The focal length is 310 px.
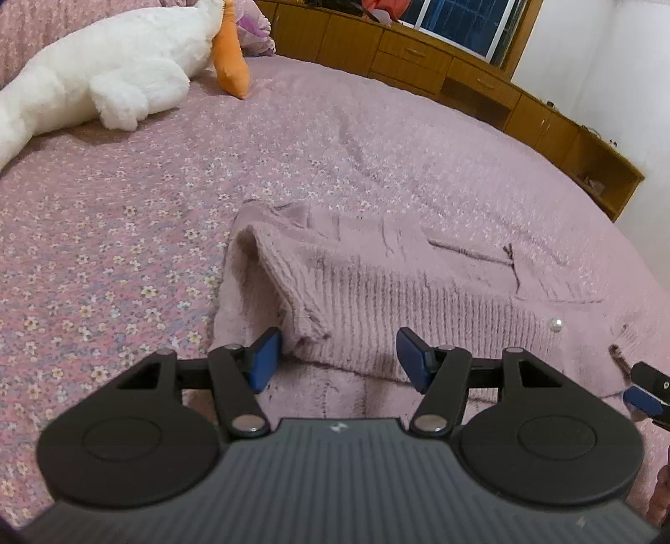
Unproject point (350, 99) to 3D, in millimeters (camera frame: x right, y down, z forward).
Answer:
(28, -420, 745)

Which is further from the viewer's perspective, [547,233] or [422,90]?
[422,90]

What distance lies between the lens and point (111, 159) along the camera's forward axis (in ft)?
0.945

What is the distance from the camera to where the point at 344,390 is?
15.1 cm

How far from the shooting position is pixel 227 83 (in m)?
0.534

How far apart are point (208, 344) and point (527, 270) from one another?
1.210ft

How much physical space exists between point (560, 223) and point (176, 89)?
790mm

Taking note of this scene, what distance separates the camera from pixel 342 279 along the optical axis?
18.9 cm

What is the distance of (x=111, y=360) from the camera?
0.138 meters

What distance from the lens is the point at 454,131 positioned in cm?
84.0

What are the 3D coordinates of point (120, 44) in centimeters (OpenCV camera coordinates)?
(-33.2, -32.3, 29.3)

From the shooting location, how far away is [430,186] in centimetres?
45.3

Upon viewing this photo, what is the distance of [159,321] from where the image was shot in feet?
0.563

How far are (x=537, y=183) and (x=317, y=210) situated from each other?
73.3 centimetres

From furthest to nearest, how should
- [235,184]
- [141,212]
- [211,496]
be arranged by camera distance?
[235,184] > [141,212] > [211,496]

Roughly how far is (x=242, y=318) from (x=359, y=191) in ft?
0.823

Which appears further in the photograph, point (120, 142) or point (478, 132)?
point (478, 132)

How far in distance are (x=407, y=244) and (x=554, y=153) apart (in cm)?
225.3

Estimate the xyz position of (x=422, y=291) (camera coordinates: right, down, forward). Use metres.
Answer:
(0.054, 0.022, 0.198)

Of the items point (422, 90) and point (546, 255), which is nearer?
point (546, 255)

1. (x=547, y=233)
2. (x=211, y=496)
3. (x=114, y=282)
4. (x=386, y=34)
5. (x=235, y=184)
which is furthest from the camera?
(x=386, y=34)

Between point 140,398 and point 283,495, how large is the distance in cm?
4.4

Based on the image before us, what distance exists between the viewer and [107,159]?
0.933 feet
